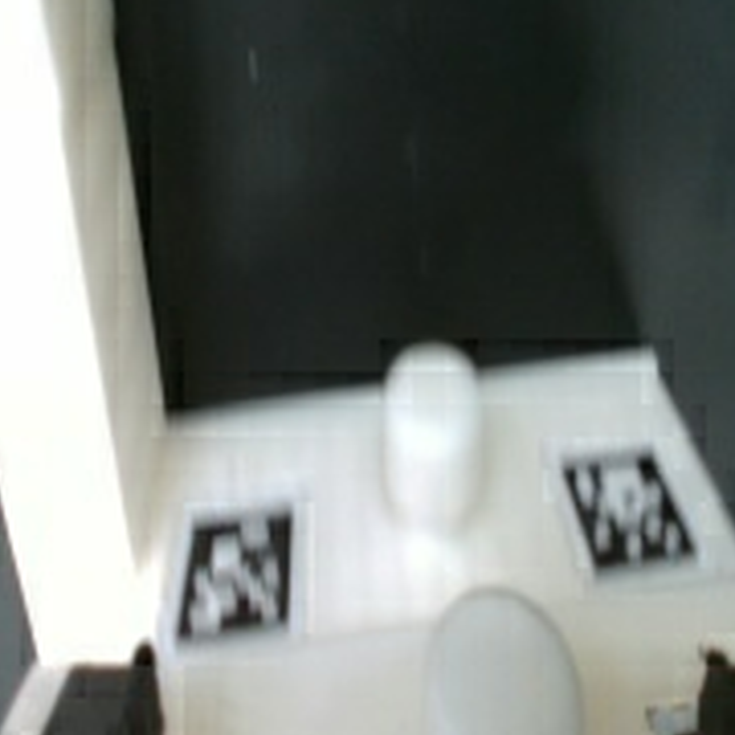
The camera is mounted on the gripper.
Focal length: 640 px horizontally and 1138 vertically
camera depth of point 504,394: 14.5 centimetres
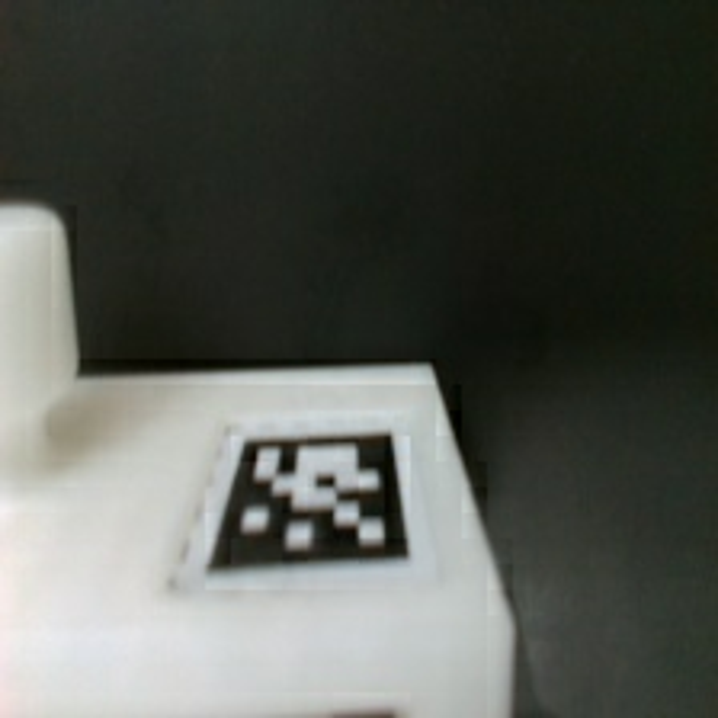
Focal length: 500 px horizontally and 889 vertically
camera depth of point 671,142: 8.1 centimetres
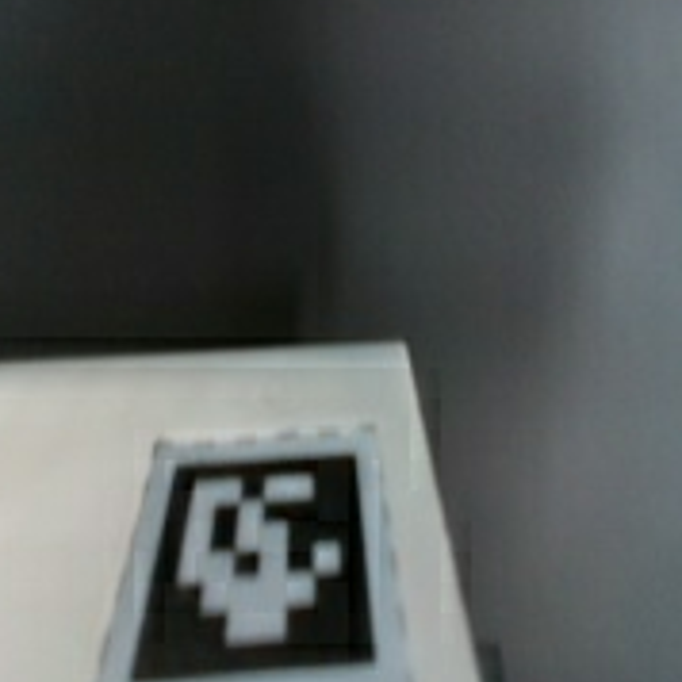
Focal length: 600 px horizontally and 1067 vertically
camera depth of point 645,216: 10.2 centimetres
